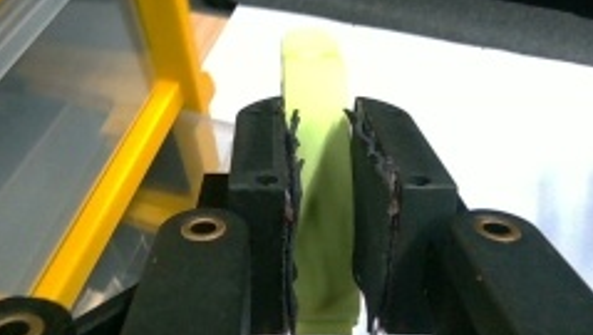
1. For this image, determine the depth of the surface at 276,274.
About 7.9 centimetres.
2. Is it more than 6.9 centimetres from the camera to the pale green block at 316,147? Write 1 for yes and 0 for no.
1
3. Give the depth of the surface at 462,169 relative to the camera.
About 43.8 centimetres.
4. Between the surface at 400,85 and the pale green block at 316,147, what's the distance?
About 42.0 centimetres.
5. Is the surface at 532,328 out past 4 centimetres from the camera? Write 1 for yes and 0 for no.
1
